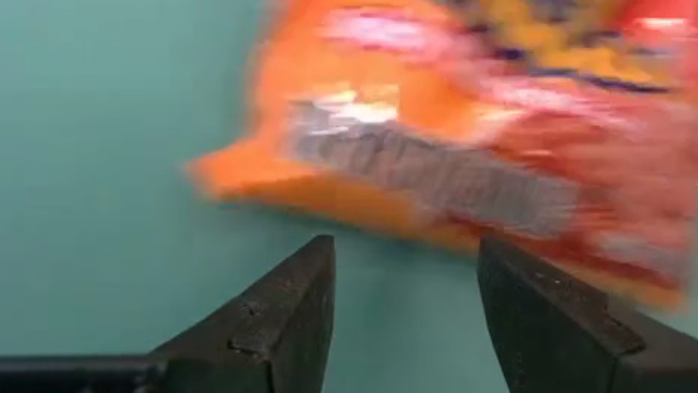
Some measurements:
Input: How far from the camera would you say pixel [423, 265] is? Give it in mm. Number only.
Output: 135
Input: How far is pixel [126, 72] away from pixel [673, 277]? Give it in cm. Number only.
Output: 15.0
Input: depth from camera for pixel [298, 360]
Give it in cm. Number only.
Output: 7.4
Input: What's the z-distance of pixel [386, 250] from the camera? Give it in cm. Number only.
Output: 13.1
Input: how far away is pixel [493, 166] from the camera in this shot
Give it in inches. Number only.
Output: 4.4
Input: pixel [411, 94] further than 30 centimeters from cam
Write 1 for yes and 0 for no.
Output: 0
